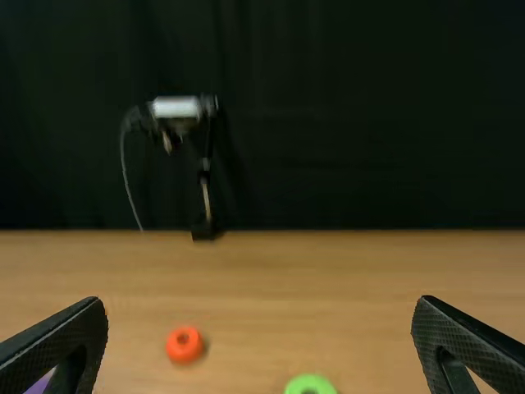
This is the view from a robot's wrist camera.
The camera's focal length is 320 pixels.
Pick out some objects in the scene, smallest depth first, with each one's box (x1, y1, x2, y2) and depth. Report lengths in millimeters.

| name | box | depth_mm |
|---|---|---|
| orange ring | [166, 327, 204, 364] | 362 |
| black curtain | [0, 0, 525, 228] | 671 |

